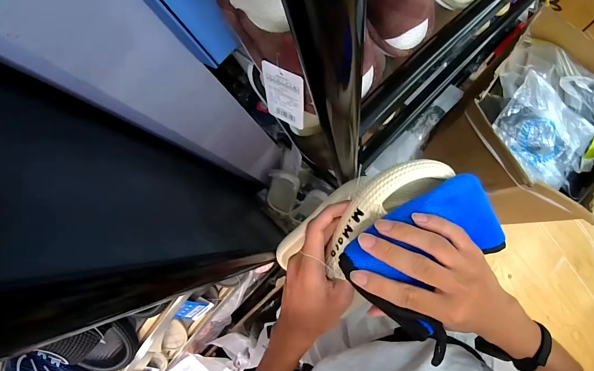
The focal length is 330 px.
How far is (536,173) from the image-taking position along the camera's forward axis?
74.0cm

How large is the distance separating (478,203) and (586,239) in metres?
1.778

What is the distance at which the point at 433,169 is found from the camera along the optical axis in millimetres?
296

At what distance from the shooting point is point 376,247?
26.5 cm

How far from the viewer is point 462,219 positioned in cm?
26.9

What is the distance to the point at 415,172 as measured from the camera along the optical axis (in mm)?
293

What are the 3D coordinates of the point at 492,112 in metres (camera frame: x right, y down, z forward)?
(0.543, -0.230, 0.816)

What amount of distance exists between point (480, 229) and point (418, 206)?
0.214 feet

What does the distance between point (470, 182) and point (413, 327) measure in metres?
0.144

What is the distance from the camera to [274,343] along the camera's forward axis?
1.188 feet

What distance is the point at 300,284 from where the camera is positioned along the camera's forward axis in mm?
317

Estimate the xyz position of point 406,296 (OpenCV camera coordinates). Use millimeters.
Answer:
(89, 90, 251)

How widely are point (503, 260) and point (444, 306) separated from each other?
4.916 ft

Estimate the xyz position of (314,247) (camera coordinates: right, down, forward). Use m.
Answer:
(0.017, 0.060, 0.319)

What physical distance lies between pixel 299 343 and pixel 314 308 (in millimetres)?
52

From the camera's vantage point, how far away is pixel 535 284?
51.48 inches

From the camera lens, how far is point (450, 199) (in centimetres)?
27.1
